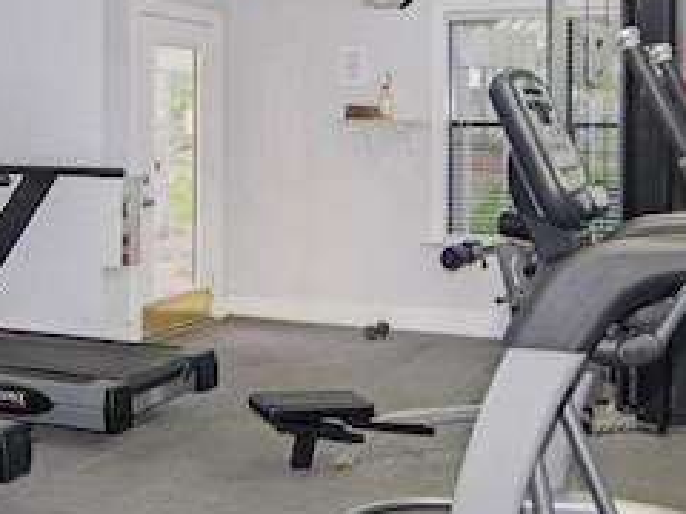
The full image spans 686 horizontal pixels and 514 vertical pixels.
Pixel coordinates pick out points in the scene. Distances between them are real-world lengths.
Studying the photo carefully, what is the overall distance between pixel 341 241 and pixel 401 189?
55 cm

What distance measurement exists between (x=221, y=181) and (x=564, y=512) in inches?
195

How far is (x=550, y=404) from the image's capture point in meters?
2.11

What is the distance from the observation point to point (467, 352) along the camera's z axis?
21.1 ft

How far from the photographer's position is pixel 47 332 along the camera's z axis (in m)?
6.29

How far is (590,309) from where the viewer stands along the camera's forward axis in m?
2.11

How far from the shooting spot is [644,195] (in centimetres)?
494

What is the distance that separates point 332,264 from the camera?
7.23 metres

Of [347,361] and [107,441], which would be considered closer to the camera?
[107,441]

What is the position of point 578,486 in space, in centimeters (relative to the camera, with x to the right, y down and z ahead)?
(88, 85, 416)

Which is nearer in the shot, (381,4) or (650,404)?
(381,4)

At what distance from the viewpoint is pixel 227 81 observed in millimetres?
7320

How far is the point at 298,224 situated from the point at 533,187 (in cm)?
505

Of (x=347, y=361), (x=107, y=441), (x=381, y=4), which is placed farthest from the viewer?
(x=347, y=361)

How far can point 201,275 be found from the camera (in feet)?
23.7

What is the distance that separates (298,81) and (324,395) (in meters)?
3.27

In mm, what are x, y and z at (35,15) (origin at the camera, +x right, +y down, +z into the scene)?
(-1837, -1442, 6144)

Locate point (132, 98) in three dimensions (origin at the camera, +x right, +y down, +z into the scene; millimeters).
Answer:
(-1269, -960, 6283)

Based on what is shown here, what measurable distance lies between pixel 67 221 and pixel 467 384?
2496mm

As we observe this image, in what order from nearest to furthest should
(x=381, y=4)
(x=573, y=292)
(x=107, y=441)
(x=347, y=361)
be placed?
(x=573, y=292) < (x=381, y=4) < (x=107, y=441) < (x=347, y=361)

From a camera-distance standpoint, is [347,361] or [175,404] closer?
[175,404]

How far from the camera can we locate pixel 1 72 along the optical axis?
20.7 ft

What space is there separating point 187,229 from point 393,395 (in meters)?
2.25
